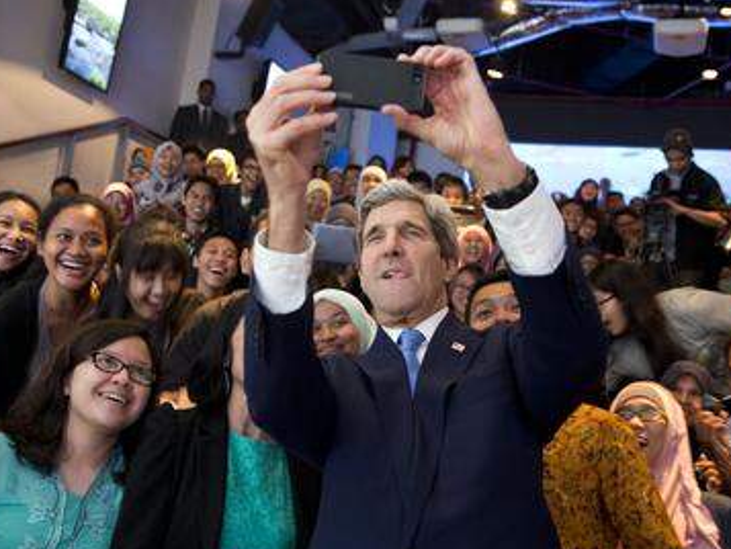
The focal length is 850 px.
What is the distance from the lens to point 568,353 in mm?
1235

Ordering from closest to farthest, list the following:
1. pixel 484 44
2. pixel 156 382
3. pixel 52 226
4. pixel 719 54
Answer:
pixel 156 382 → pixel 52 226 → pixel 484 44 → pixel 719 54

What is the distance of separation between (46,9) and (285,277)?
7.70 meters

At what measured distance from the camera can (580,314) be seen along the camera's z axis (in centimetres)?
123

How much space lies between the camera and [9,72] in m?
7.69

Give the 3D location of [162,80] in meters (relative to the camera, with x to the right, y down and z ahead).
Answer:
(-2.33, -2.23, 9.88)

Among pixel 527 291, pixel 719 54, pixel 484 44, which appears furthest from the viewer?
pixel 719 54

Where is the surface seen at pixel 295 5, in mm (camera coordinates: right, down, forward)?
(-898, -3493, 11064)

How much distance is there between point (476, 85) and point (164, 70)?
922 centimetres

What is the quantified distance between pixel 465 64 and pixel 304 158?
0.93ft

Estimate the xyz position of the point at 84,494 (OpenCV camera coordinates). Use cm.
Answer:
(-67, 53, 208)

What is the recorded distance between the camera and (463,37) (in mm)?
9533

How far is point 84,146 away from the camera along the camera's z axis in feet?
27.3

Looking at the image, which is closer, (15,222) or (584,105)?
(15,222)

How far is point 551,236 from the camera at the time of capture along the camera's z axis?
3.95 feet

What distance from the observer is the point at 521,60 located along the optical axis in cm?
1277

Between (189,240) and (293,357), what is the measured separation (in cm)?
417

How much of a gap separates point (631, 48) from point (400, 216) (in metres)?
11.5

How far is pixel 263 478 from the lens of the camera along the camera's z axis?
2042 mm

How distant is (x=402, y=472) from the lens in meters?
1.33

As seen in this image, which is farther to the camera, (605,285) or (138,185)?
(138,185)

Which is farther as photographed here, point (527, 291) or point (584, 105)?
point (584, 105)

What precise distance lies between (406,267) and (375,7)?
10139 millimetres
